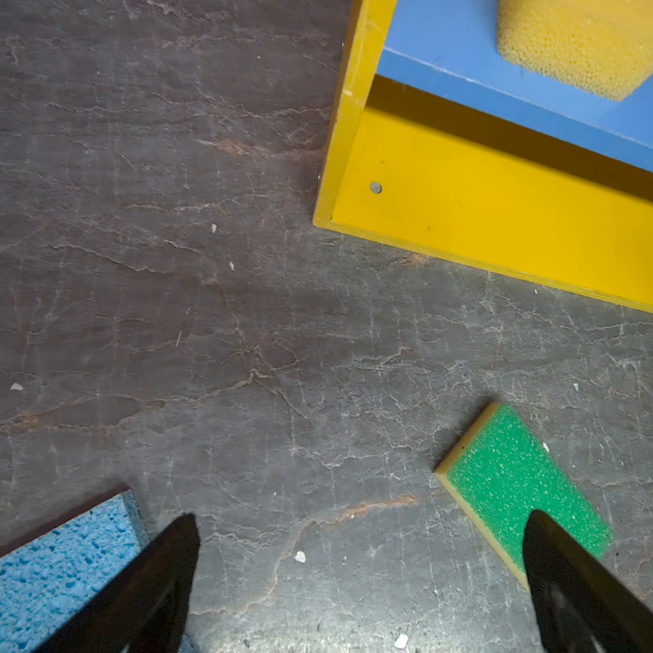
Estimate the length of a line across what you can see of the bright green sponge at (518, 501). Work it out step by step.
Physical size ≈ 7.1 cm
Opposite edges: (481, 532), (559, 469)
Size in pixels = √((559 − 481)² + (532 − 469)²) = 100 px
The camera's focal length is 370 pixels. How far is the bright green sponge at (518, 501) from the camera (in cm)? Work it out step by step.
Distance from the camera = focal length × physical size ÷ size in pixels = 370 × 7.1 ÷ 100 = 26.3 cm
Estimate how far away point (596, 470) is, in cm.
28.9
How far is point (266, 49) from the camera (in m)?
0.307
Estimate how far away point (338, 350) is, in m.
0.261
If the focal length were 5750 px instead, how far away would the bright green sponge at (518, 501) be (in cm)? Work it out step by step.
Distance from the camera = focal length × physical size ÷ size in pixels = 5750 × 7.1 ÷ 100 = 408.2 cm
